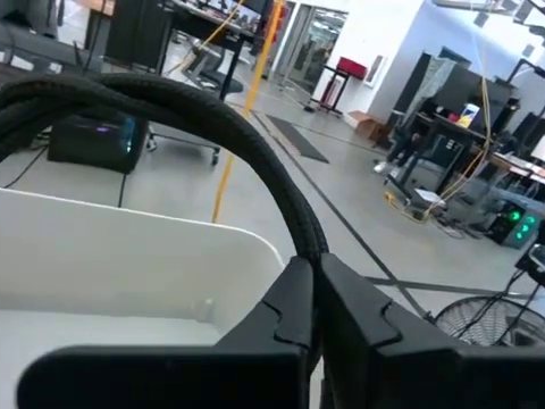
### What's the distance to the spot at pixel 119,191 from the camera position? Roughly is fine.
Close to 196 centimetres.

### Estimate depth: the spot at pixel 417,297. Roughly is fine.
It's 217 centimetres away.

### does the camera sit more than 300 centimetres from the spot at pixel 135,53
no

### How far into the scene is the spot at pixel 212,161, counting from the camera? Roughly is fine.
Somewhere near 279 centimetres.

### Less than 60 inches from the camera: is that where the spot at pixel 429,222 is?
no

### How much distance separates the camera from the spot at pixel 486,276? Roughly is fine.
Maybe 286 centimetres.

